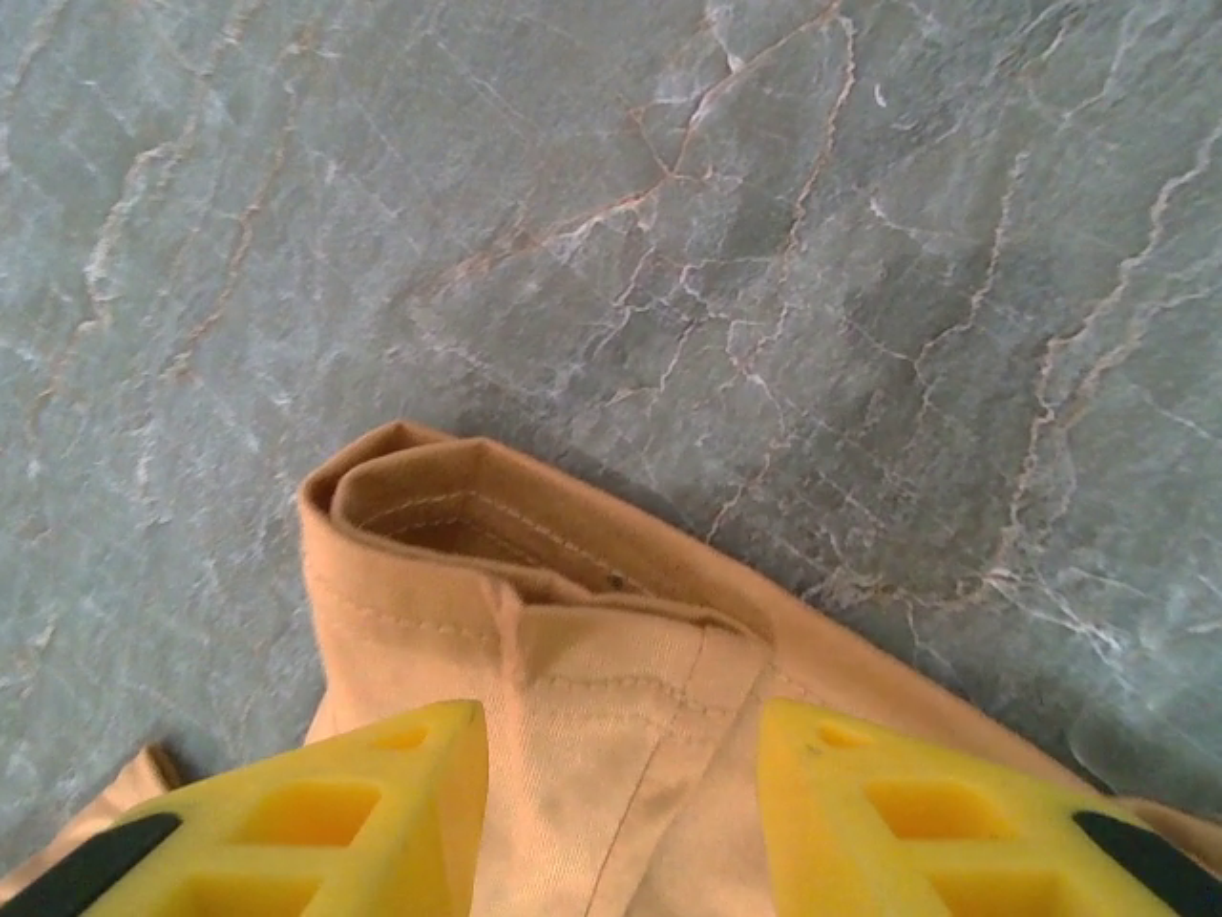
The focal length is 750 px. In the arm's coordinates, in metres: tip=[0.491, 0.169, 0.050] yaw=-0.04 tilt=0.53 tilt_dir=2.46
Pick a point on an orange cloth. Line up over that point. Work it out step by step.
Orange cloth: pixel (621, 650)
Spot straight below the gripper: (673, 676)
Error right in the image ~ -0.007 m
Error up in the image ~ 0.004 m
Image right, in the arm's axes = (cos(yaw), sin(yaw)) = (cos(-0.04), sin(-0.04)) = (0.999, -0.040)
Image up, in the arm's axes = (-sin(yaw), cos(yaw)) = (0.040, 0.999)
Move = error right * image right + error up * image up = -0.007 * (0.999, -0.040) + 0.004 * (0.040, 0.999) = (-0.007, 0.004) m
Goal = tip + move = (0.491, 0.169) + (-0.007, 0.004) = (0.484, 0.173) m
Length of the move = sqrt((-0.007)**2 + 0.004**2) = 0.008 m
Lined up already (within 0.02 m)? 0.008 < 0.02, so yes
